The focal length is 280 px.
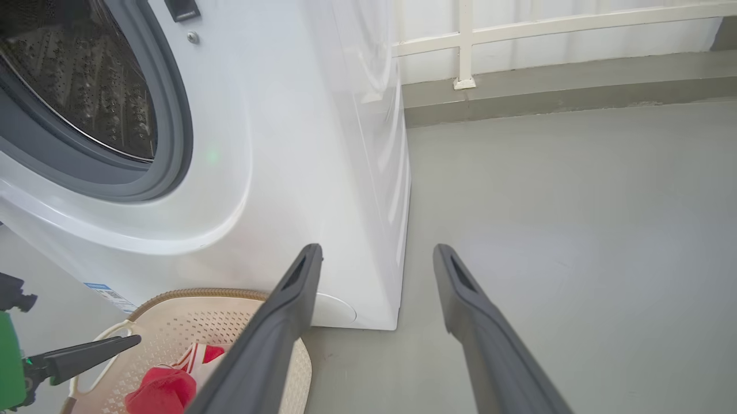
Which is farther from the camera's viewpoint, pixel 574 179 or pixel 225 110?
pixel 574 179

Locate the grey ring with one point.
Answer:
(172, 144)

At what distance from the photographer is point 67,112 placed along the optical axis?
1.226 ft

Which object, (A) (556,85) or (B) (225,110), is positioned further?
(A) (556,85)

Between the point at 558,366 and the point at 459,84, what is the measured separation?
0.784 metres

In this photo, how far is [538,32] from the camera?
758 mm

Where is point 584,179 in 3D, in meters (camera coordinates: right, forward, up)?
(0.455, 0.576, 0.053)

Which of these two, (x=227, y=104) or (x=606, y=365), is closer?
(x=227, y=104)

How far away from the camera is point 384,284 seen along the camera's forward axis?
333 millimetres

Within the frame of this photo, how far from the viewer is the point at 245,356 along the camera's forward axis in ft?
0.190

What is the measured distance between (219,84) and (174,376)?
0.342 metres

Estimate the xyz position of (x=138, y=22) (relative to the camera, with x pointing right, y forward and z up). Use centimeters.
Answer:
(-16.2, 19.0, 13.0)

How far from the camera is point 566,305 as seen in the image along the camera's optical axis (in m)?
0.405

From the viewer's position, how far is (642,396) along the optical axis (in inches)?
12.07

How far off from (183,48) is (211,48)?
24 mm

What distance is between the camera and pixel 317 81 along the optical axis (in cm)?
18.1

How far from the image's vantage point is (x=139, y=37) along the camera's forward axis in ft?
0.643

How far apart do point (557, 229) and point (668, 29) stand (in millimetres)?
836
